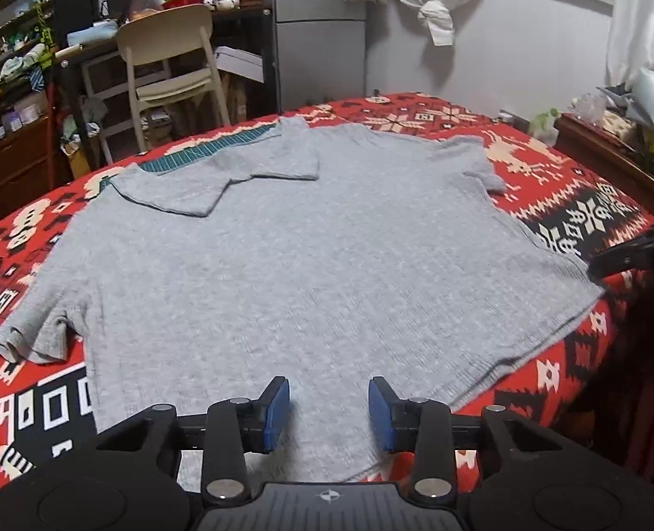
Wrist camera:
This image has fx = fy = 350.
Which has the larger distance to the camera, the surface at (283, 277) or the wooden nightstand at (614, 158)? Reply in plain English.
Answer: Between the surface at (283, 277) and the wooden nightstand at (614, 158), the more distant from the lens is the wooden nightstand at (614, 158).
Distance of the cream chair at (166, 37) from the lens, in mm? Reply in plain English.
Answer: The camera sees the cream chair at (166, 37) at a depth of 940 millimeters.
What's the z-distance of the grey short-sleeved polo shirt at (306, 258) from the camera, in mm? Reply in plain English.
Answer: The grey short-sleeved polo shirt at (306, 258) is at a depth of 262 millimeters.
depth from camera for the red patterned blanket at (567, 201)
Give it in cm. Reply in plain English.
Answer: In camera coordinates, the red patterned blanket at (567, 201) has a depth of 34 centimeters.
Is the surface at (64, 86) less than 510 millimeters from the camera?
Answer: No
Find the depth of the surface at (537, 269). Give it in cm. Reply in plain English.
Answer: The surface at (537, 269) lies at roughly 25 centimeters from the camera.
